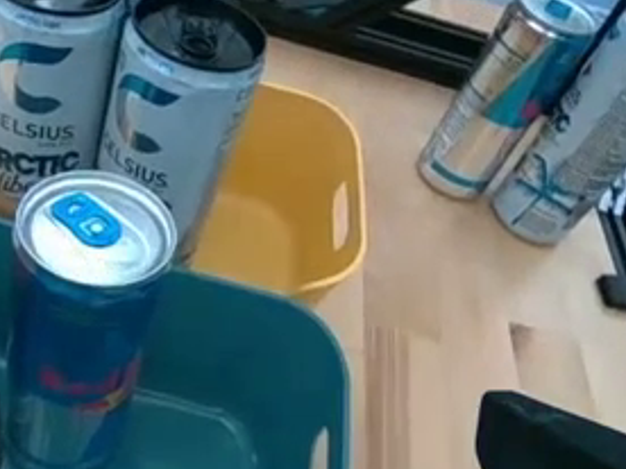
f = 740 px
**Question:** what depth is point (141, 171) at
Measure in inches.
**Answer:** 12.0 inches.

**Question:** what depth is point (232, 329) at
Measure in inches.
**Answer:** 12.8 inches.

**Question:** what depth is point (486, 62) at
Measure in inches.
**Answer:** 19.5 inches.

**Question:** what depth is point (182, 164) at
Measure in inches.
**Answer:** 12.0 inches.

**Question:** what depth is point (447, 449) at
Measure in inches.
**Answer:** 15.4 inches.

